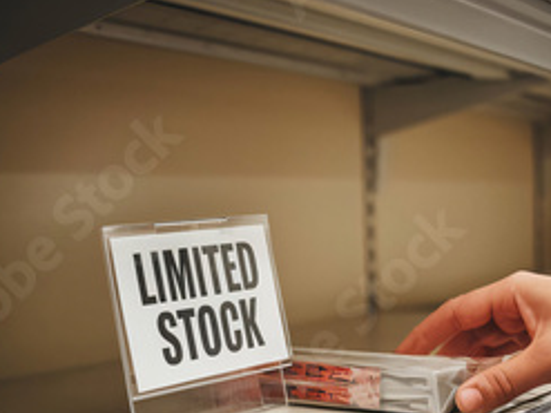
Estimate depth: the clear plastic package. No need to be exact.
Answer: About 31 in.
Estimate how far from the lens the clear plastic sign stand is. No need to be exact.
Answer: About 30 in.
